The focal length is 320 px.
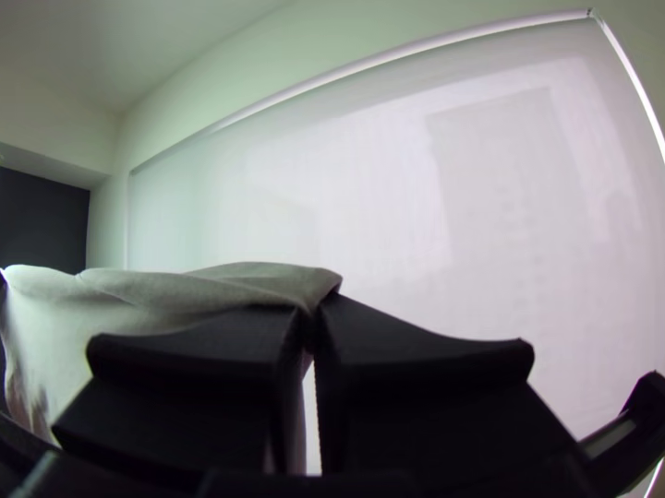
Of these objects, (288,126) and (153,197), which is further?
(153,197)

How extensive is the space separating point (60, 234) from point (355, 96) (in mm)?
1677

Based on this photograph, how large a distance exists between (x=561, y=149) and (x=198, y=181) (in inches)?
40.74

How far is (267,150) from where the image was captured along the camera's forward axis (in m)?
0.84

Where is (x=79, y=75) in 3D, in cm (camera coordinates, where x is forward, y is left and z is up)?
(92.0, 113.2, 74.8)

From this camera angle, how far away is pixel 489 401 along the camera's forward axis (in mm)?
43

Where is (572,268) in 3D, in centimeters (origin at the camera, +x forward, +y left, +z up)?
(51.5, -49.2, -5.8)

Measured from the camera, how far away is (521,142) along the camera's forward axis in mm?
564

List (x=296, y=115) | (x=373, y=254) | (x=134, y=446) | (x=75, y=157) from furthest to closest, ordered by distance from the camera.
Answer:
(x=75, y=157) > (x=296, y=115) > (x=373, y=254) > (x=134, y=446)

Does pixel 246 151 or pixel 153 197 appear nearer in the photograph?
pixel 246 151

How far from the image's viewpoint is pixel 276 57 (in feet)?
2.68

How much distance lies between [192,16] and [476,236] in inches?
43.58

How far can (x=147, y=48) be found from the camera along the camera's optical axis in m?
0.89

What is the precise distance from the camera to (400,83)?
680 millimetres

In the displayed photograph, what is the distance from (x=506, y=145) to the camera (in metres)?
0.58

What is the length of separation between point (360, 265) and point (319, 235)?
0.419ft

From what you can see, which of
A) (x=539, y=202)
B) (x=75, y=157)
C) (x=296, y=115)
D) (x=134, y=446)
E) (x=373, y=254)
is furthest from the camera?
(x=75, y=157)

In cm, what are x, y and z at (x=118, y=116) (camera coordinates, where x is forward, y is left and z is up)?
(129.5, 113.4, 67.7)

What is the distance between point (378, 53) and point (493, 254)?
1.820 feet

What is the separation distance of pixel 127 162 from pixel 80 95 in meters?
0.48

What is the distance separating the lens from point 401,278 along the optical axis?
676 mm

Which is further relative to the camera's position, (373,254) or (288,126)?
(288,126)

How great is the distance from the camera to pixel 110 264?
4.026ft
